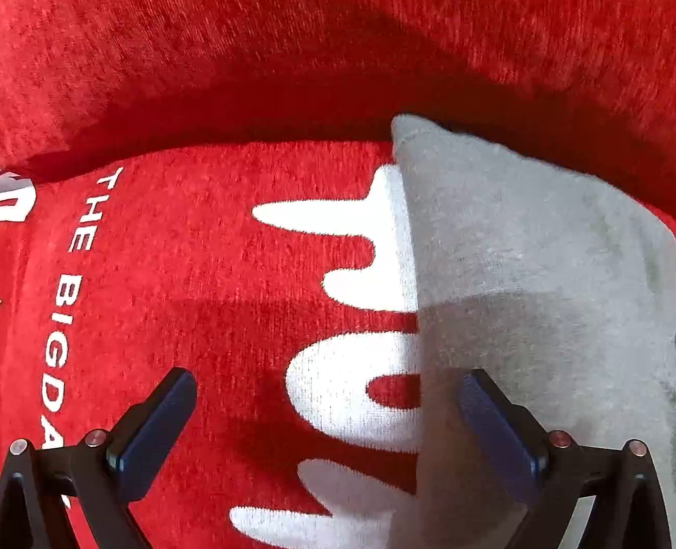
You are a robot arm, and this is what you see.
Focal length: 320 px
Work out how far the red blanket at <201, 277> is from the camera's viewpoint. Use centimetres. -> Roughly 17.5 cm.
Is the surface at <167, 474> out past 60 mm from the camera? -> yes
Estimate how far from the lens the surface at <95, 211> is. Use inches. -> It's roughly 7.9 in from the lens.
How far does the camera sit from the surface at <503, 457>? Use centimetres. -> 7.1 cm.
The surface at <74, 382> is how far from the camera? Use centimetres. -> Roughly 15.0 cm.
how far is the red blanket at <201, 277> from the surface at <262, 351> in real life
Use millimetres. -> Estimated: 57 mm.
